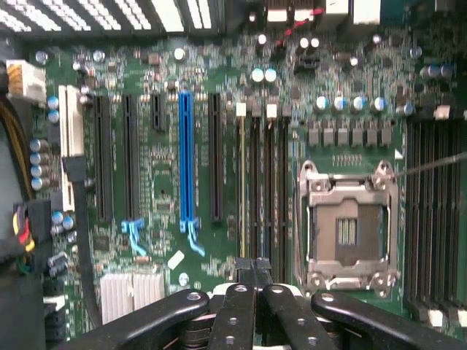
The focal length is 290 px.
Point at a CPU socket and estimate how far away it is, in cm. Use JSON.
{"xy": [351, 219], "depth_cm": 20.9}
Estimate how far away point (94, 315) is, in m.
0.21
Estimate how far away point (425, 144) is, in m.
0.21
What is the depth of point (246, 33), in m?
0.21
